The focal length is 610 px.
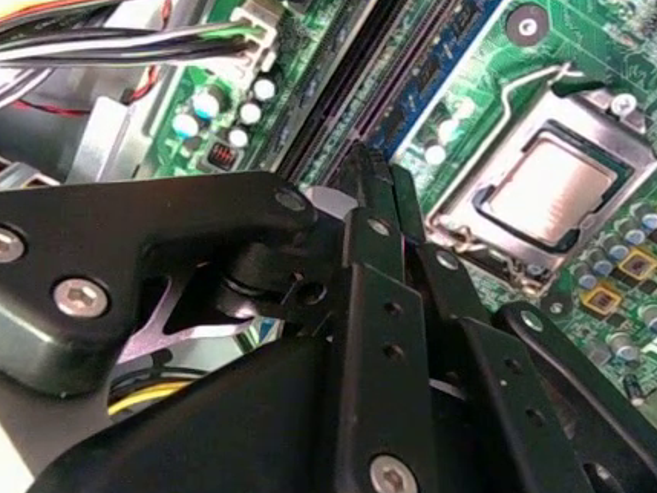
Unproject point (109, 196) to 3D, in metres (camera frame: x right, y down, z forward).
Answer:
(-0.034, -0.008, 0.093)

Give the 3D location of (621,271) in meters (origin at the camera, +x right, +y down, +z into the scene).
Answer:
(0.104, 0.009, 0.215)

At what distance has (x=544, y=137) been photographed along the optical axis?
7.24 inches

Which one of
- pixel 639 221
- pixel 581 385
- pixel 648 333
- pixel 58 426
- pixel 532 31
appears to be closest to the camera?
pixel 58 426

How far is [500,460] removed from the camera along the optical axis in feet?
0.269

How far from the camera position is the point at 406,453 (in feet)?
0.234

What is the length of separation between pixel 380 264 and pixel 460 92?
0.090 meters

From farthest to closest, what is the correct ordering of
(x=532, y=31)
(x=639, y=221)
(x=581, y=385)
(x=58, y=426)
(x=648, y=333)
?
1. (x=648, y=333)
2. (x=639, y=221)
3. (x=532, y=31)
4. (x=581, y=385)
5. (x=58, y=426)

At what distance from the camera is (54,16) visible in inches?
4.89

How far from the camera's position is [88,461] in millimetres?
61

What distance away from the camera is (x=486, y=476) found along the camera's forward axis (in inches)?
3.28

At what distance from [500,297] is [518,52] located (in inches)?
3.63

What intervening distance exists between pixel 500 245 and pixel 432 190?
0.031 m

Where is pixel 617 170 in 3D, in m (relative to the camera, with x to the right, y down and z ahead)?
(0.091, -0.024, 0.189)

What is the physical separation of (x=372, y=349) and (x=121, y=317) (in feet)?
0.111

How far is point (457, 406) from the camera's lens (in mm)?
94

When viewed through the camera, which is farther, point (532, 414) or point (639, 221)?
point (639, 221)

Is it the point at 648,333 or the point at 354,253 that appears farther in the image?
the point at 648,333

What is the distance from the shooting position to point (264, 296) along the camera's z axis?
11.8cm

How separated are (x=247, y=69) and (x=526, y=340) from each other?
3.82 inches

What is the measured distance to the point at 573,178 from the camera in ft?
0.625

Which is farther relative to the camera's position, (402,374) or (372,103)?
(372,103)

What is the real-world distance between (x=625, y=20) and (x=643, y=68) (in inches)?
0.63
